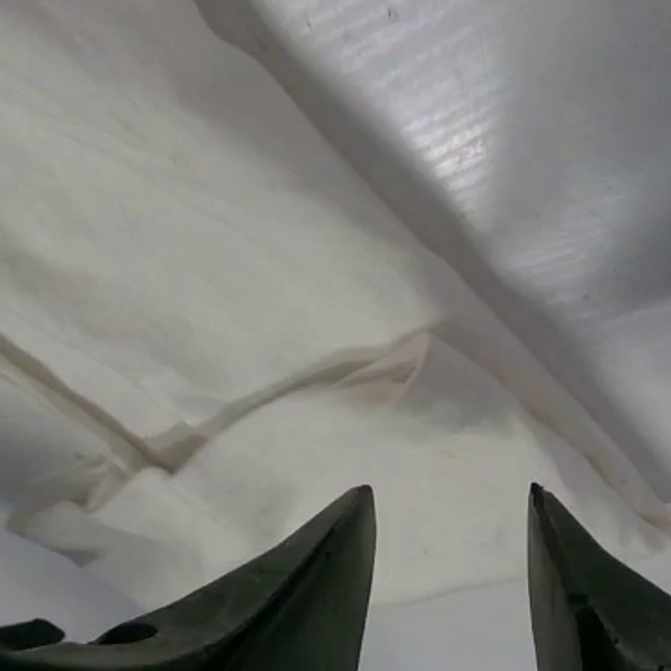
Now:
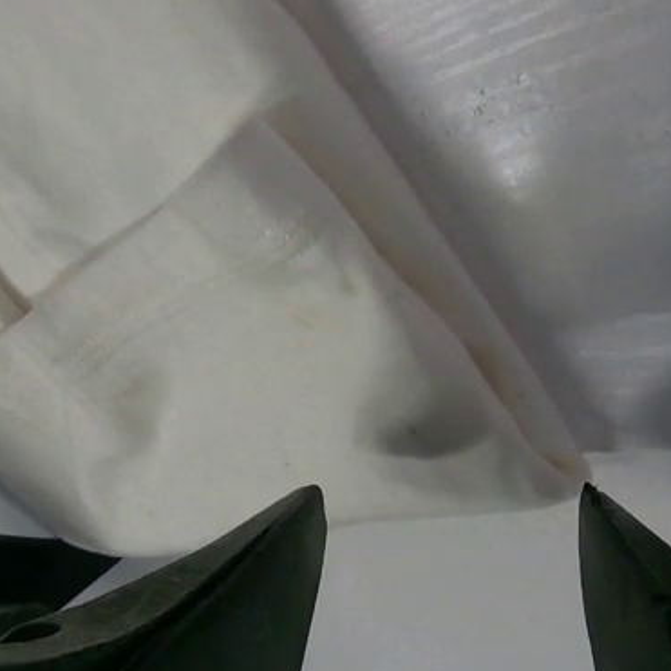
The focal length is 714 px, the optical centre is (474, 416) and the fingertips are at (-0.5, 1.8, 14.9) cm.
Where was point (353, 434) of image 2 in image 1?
[491, 526]
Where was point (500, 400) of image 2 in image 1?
[610, 487]
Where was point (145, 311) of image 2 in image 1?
[285, 450]
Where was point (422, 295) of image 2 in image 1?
[549, 427]
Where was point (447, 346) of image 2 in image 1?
[570, 456]
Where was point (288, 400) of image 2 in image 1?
[423, 504]
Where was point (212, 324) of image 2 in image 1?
[353, 457]
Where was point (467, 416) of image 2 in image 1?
[588, 505]
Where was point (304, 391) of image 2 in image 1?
[440, 497]
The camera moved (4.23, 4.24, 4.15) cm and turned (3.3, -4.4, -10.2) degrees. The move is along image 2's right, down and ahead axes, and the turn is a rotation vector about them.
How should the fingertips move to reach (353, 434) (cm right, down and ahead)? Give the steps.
Match in image 1: (491, 526)
Lens distortion: small
With the camera's turn undone = (491, 526) rotated by (-3.3, 4.4, 10.2) degrees = (522, 575)
Shift in x = 522 - 353 = 169 px
Pixels from centre = 522 - 474 = 48 px
Depth = (focal length * move right - pixels from centre * move ahead) / shift = (714 * 4.23 - 48 * 4.15) / 169 = (3020.22 - 199.2) / 169 = 2821.02 / 169 = 16.7 cm
Right of the camera = (x - centre x) * depth / focal length = (353 - 474) * 16.7 / 714 = -2.8 cm
Down from the camera = (y - centre y) * depth / focal length = (434 - 416) * 16.7 / 714 = 0.4 cm
From the fingertips = (right, down, depth) - fingertips = (-2.8, 0.4, 16.7) - (-0.5, 1.8, 14.9) = (-2.3, -1.4, 1.8) cm
Between the fingers? no
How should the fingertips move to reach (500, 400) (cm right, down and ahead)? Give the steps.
Match in image 1: (610, 487)
Lens distortion: small
With the camera's turn undone = (610, 487) rotated by (-3.3, 4.4, 10.2) degrees = (650, 559)
Shift in y = 559 - 400 = 159 px
Pixels from centre = 559 - 416 = 143 px
Depth = (focal length * move down - pixels from centre * move ahead) / shift = (714 * 4.24 - 143 * 4.15) / 159 = (3027.36 - 593.45) / 159 = 2433.91 / 159 = 15.3 cm
Right of the camera = (x - centre x) * depth / focal length = (500 - 474) * 15.3 / 714 = 0.6 cm
Down from the camera = (y - centre y) * depth / focal length = (400 - 416) * 15.3 / 714 = -0.3 cm
From the fingertips = (right, down, depth) - fingertips = (0.6, -0.3, 15.3) - (-0.5, 1.8, 14.9) = (1.1, -2.1, 0.4) cm
Between the fingers? no
